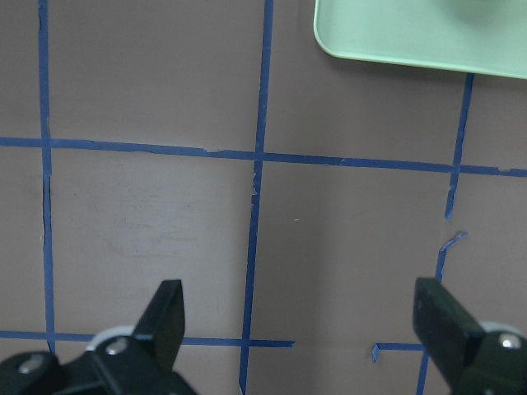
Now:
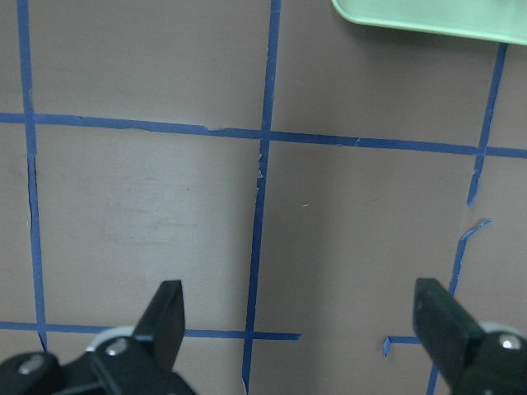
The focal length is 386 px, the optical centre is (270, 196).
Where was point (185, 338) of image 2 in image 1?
[185, 344]
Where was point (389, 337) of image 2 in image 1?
[377, 344]
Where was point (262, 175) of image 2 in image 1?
[256, 192]
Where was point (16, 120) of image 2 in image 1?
[33, 144]
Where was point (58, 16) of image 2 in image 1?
[74, 52]
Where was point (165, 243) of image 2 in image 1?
[168, 256]
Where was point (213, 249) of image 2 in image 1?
[212, 261]
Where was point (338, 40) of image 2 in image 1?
[323, 72]
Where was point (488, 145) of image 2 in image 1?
[461, 163]
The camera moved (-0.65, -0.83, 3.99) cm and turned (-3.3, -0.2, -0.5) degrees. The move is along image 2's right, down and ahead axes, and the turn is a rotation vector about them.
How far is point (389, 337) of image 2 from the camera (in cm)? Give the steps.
Same point in image 1: (377, 344)
Lens distortion: small
Without the rotation = (377, 344) rotated by (3.3, 0.2, 0.5) degrees = (375, 320)
Parallax in y = 320 - 337 = -17 px
Pixels from centre = 320 - 196 = 124 px
Depth = (focal length × move down - pixels from centre × move ahead) / parallax = (386 × (-0.83) - 124 × 3.99) / (-17) = (-320.38 - 494.76) / (-17) = -815.14 / (-17) = 47.9 cm
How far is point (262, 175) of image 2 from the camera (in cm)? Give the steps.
Same point in image 1: (256, 192)
Lens distortion: small
Without the rotation = (256, 192) rotated by (3.3, 0.2, 0.5) degrees = (257, 170)
Parallax in x = 257 - 262 = -5 px, too small to triangulate
Depth by eye ≈ 41.6 cm
